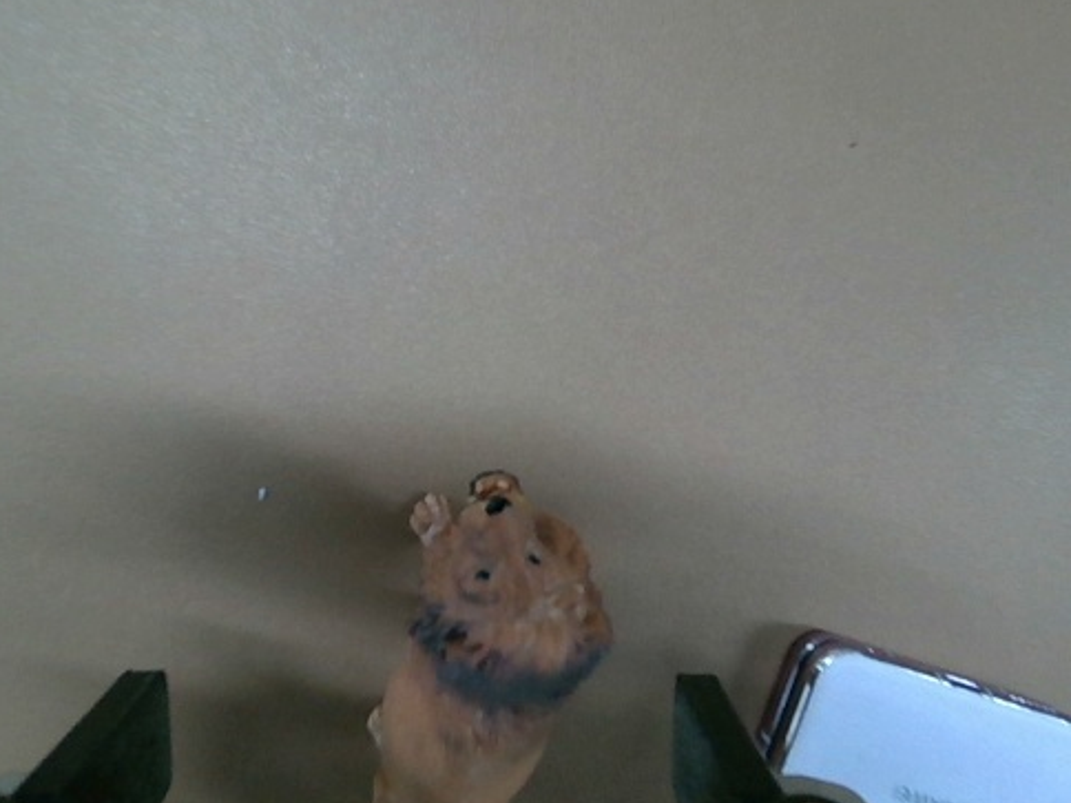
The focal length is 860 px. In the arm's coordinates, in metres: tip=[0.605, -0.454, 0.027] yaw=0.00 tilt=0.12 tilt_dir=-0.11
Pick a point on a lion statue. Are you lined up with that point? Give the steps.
Lion statue: at (492, 682)
Spot straight below the gripper: (424, 694)
Offset right in the image ≈ 0.009 m
Offset up in the image ≈ 0.017 m
Image right, in the arm's axes = (cos(yaw), sin(yaw)) = (cos(0.00), sin(0.00)) = (1.000, 0.000)
Image up, in the arm's axes = (-sin(yaw), cos(yaw)) = (0.000, 1.000)
Move = offset right · image right + offset up · image up = 0.009 · (1.000, 0.000) + 0.017 · (0.000, 1.000) = (0.009, 0.017) m
Goal = tip + move = (0.605, -0.454) + (0.009, 0.017) = (0.614, -0.437) m
Distance to move = √(0.009² + 0.017²) = 0.019 m
Lined up (within 0.02 m)? 0.019 < 0.02, so yes
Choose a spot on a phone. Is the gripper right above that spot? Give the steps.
Phone: at (932, 764)
Spot straight below the gripper: (424, 694)
Offset right in the image ≈ 0.124 m
Offset up in the image ≈ -0.040 m
Image right, in the arm's axes = (cos(yaw), sin(yaw)) = (cos(0.00), sin(0.00)) = (1.000, 0.000)
Image up, in the arm's axes = (-sin(yaw), cos(yaw)) = (0.000, 1.000)
Move = offset right · image right + offset up · image up = 0.124 · (1.000, 0.000) + (-0.040) · (0.000, 1.000) = (0.124, -0.040) m
Goal = tip + move = (0.605, -0.454) + (0.124, -0.040) = (0.729, -0.494) m
Distance to move = √(0.124² + (-0.040)²) = 0.130 m
Lined up (within 0.02 m)? 0.130 ≥ 0.02, so no
